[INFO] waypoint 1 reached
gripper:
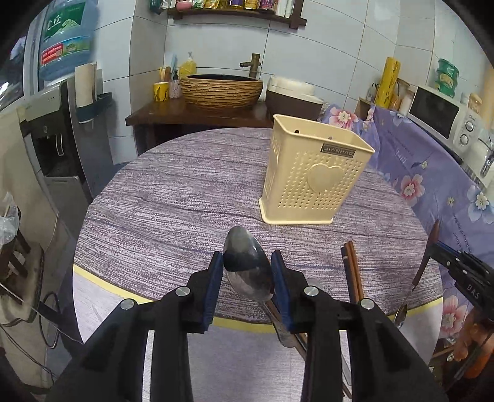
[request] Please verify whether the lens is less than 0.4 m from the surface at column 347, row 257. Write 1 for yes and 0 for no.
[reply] 1
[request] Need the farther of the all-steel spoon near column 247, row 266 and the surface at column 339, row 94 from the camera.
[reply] the surface at column 339, row 94
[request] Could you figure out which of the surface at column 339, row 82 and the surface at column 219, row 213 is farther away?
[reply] the surface at column 339, row 82
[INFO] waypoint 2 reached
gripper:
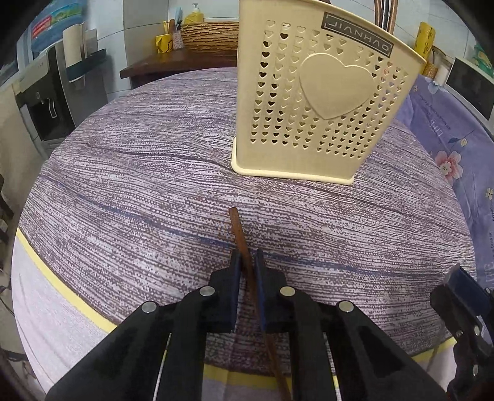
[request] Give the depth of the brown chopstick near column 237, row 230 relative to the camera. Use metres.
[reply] 0.138 m
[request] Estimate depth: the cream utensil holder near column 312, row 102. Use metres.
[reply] 0.111 m
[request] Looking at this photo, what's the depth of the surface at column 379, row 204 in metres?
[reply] 0.172 m
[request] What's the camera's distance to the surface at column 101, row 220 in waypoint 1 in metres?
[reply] 0.245 m
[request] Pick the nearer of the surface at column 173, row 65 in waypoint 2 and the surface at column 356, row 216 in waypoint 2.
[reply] the surface at column 356, row 216 in waypoint 2
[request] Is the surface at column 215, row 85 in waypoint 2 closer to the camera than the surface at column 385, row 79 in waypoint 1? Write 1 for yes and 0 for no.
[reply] 1
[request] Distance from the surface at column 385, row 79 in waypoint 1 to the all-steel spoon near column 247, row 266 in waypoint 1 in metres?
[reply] 1.281 m
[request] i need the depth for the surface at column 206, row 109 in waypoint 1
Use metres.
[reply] 0.707 m
